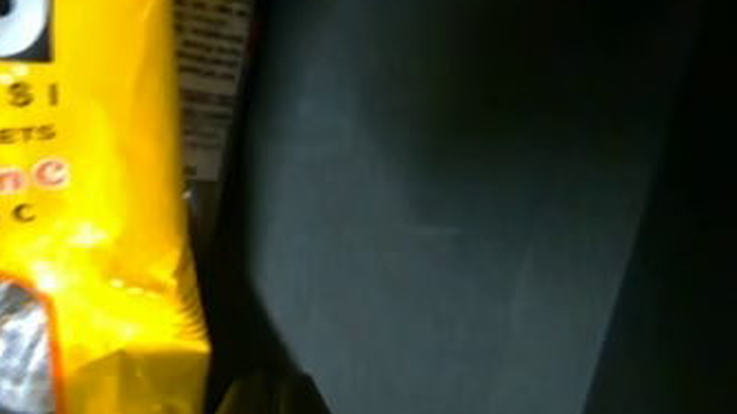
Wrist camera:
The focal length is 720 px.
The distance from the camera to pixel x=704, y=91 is 135 mm.
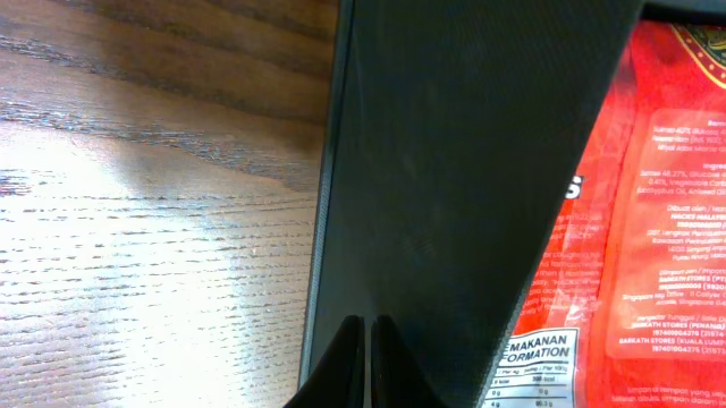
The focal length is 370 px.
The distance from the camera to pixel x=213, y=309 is 131 mm.
